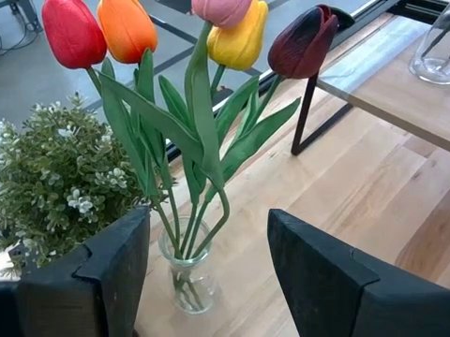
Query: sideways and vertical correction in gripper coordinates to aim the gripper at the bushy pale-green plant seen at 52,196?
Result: 12.2 centimeters to the left and 5.1 centimeters down
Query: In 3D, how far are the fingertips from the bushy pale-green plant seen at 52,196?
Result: Approx. 18.9 centimeters
